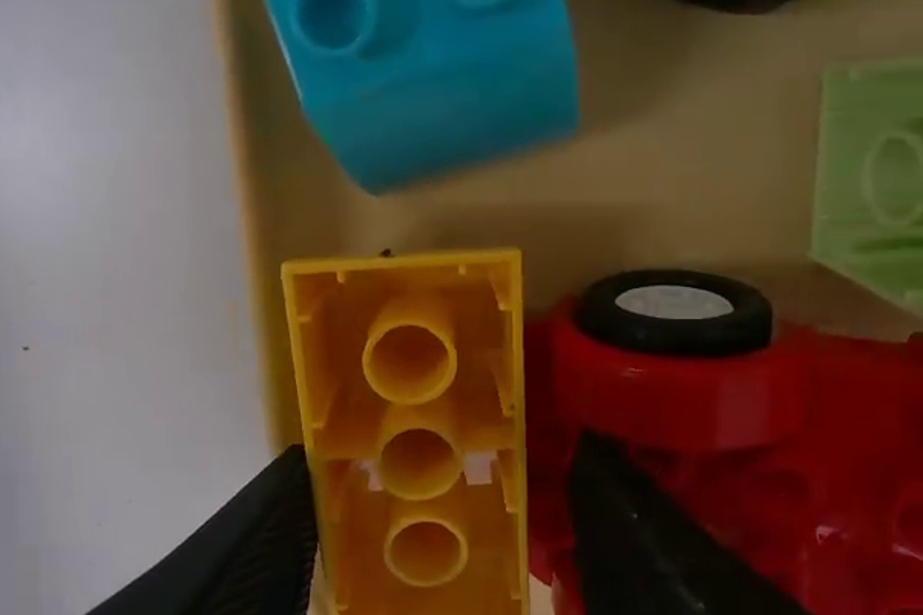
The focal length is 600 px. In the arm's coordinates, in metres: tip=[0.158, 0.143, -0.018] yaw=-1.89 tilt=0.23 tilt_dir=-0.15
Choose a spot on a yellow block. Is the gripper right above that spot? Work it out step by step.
Yellow block: at (463, 420)
Going straight down, the gripper lands at: (448, 474)
Gap right in the picture: about 0.003 m
Gap up in the picture: about 0.014 m
Picture right, in the arm's axes = (cos(yaw), sin(yaw)) = (cos(-1.89), sin(-1.89)) = (-0.314, -0.949)
Picture up, in the arm's axes = (-sin(yaw), cos(yaw)) = (0.949, -0.314)
Move = gap right * picture right + gap up * picture up = 0.003 * (-0.314, -0.949) + 0.014 * (0.949, -0.314) = (0.012, -0.007) m
Goal = tip + move = (0.158, 0.143) + (0.012, -0.007) = (0.170, 0.136) m
Distance to move = sqrt(0.012^2 + (-0.007)^2) = 0.014 m
Lined up (within 0.02 m)? 0.014 < 0.02, so yes
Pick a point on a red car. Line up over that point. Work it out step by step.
Red car: at (709, 414)
Going straight down, the gripper lands at: (448, 474)
Gap right in the picture: about 0.034 m
Gap up in the picture: about 0.018 m
Picture right, in the arm's axes = (cos(yaw), sin(yaw)) = (cos(-1.89), sin(-1.89)) = (-0.314, -0.949)
Picture up, in the arm's axes = (-sin(yaw), cos(yaw)) = (0.949, -0.314)
Move = gap right * picture right + gap up * picture up = 0.034 * (-0.314, -0.949) + 0.018 * (0.949, -0.314) = (0.006, -0.038) m
Goal = tip + move = (0.158, 0.143) + (0.006, -0.038) = (0.164, 0.105) m
Distance to move = sqrt(0.006^2 + (-0.038)^2) = 0.038 m
Already lined up (within 0.02 m)? 0.038 >= 0.02, so no
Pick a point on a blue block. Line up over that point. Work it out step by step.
Blue block: at (433, 66)
Going straight down, the gripper lands at: (448, 474)
Gap right in the picture: about 0.000 m
Gap up in the picture: about 0.061 m
Picture right, in the arm's axes = (cos(yaw), sin(yaw)) = (cos(-1.89), sin(-1.89)) = (-0.314, -0.949)
Picture up, in the arm's axes = (-sin(yaw), cos(yaw)) = (0.949, -0.314)
Move = gap right * picture right + gap up * picture up = 0.000 * (-0.314, -0.949) + 0.061 * (0.949, -0.314) = (0.058, -0.019) m
Goal = tip + move = (0.158, 0.143) + (0.058, -0.019) = (0.216, 0.124) m
Distance to move = sqrt(0.058^2 + (-0.019)^2) = 0.061 m
Already lined up (within 0.02 m)? 0.061 >= 0.02, so no
